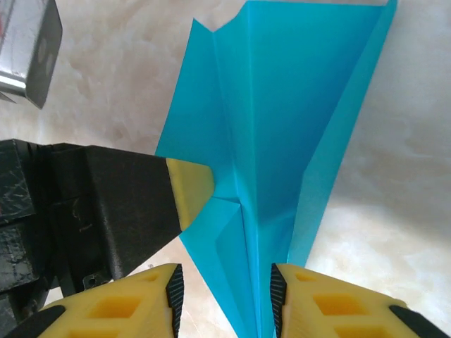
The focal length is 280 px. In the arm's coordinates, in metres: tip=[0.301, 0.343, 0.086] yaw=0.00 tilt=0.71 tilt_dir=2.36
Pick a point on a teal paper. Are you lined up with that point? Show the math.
Teal paper: at (290, 84)
Going straight down, the gripper lands at: (287, 241)
Offset right in the image ~ 0.005 m
Offset up in the image ~ 0.082 m
Image right, in the arm's axes = (cos(yaw), sin(yaw)) = (cos(0.00), sin(0.00)) = (1.000, 0.000)
Image up, in the arm's axes = (-sin(yaw), cos(yaw)) = (0.000, 1.000)
Move = offset right * image right + offset up * image up = 0.005 * (1.000, 0.000) + 0.082 * (0.000, 1.000) = (0.005, 0.082) m
New position = tip + move = (0.301, 0.343) + (0.005, 0.082) = (0.306, 0.425) m
Length of the move = sqrt(0.005**2 + 0.082**2) = 0.082 m
Lined up (within 0.02 m)? 0.082 >= 0.02, so no
